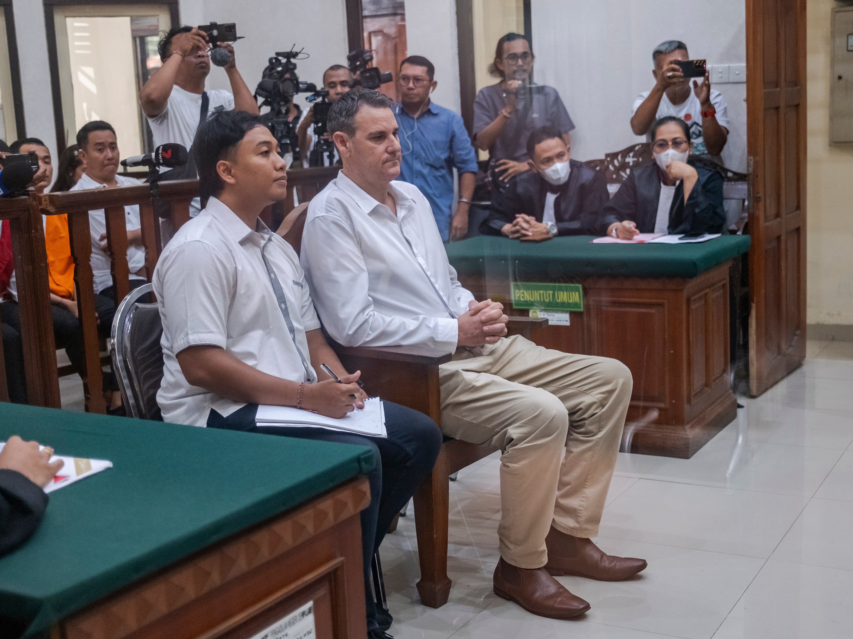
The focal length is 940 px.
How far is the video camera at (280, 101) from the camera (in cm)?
317.6
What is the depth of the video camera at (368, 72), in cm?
335.7
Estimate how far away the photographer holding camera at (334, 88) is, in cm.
383.6
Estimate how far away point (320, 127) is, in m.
3.236
